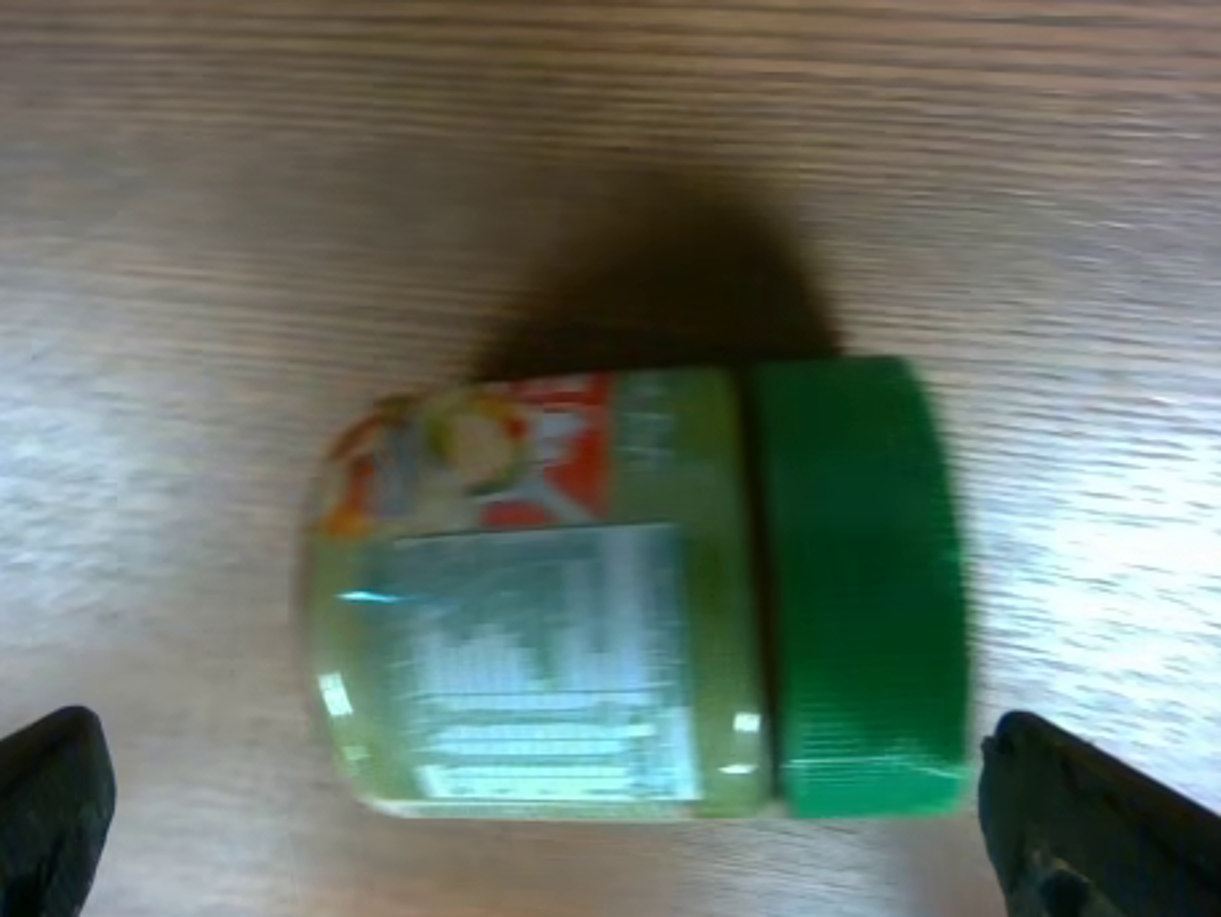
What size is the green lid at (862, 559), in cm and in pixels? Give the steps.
Physical size: about 6.0 cm
Endpoints: (847, 360), (882, 815)
Size in the image = sqrt((882 - 847)^2 + (815 - 360)^2) = 456 px
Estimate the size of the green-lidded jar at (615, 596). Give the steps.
Physical size: about 8.2 cm
Endpoints: (307, 608), (957, 583)
Size in the image = sqrt((957 - 307)^2 + (608 - 583)^2) = 650 px
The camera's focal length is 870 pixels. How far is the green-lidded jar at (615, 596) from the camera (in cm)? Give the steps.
Distance from the camera = focal length * physical size / size in the image = 870 * 8.2 / 650 = 11.0 cm
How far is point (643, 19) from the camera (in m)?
0.130
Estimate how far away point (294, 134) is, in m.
0.146
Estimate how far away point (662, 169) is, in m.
0.139
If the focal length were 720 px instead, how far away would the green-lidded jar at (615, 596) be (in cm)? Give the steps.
Distance from the camera = focal length * physical size / size in the image = 720 * 8.2 / 650 = 9.1 cm
